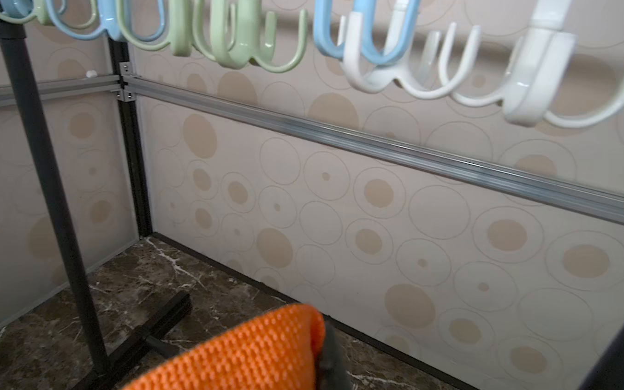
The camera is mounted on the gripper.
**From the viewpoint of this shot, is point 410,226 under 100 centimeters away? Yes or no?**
Yes

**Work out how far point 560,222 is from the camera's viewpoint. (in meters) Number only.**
0.490

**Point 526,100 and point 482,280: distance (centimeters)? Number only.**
53.8

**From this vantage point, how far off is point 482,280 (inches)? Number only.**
23.1

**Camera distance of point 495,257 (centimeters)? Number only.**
55.9

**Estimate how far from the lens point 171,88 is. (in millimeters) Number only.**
695

